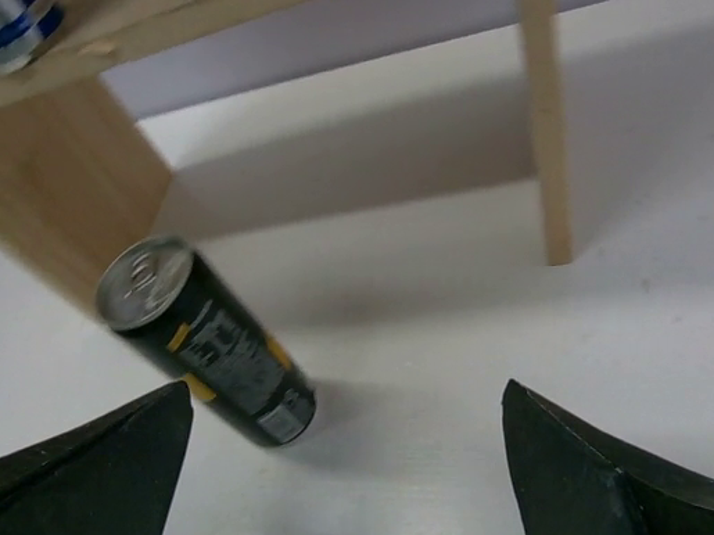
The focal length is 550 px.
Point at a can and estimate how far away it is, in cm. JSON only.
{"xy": [162, 298], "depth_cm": 24.1}
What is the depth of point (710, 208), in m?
0.338
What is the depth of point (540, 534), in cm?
11.5
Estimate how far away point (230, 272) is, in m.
0.463
